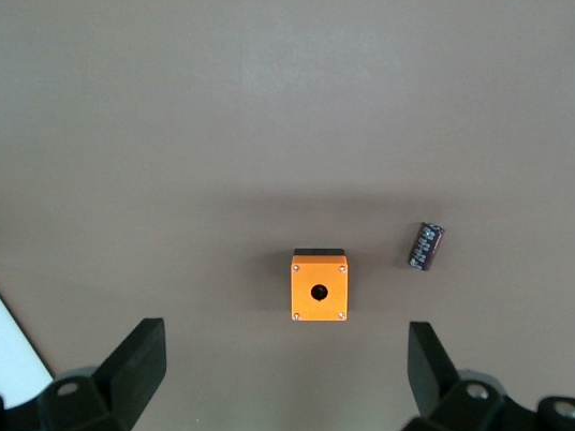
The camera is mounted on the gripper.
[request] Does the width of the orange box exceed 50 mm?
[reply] yes
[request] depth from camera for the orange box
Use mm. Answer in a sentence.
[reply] The distance between the lens and the orange box is 542 mm.
